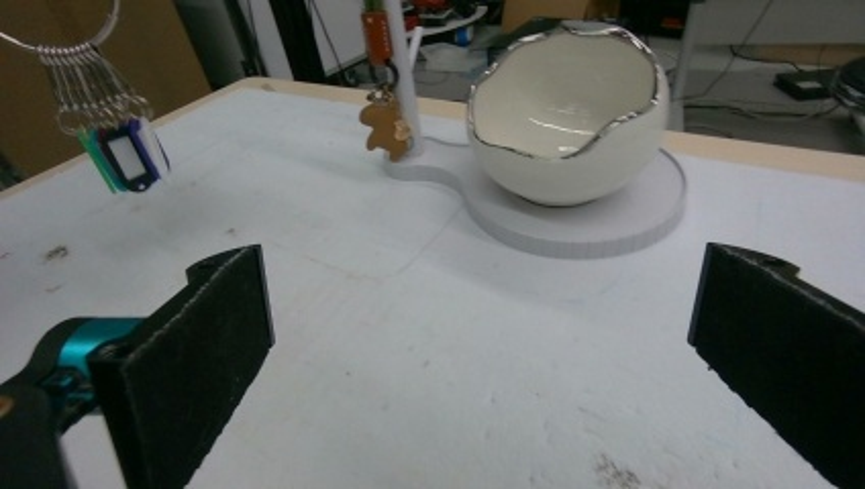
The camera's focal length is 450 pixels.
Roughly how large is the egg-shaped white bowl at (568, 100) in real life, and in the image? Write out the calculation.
Actual span ≈ 12.2 cm
Edges: (475, 149), (664, 80)
Span in the image = √((664 − 475)² + (149 − 80)²) = 201 px
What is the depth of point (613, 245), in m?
0.292
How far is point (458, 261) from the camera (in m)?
0.312
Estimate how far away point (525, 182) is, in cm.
29.2
